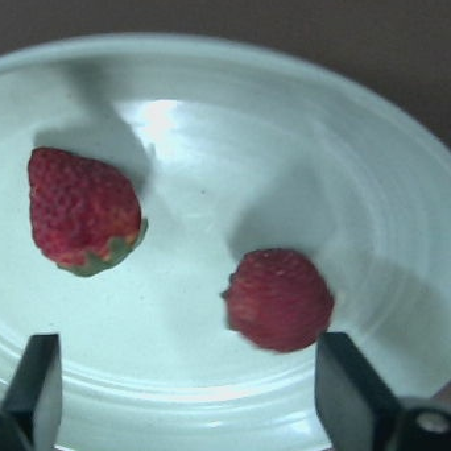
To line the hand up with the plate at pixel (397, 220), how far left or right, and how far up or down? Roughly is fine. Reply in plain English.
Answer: 59 mm to the right and 31 mm up in the gripper frame.
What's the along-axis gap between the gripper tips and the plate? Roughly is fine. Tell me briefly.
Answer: Still 22 mm.
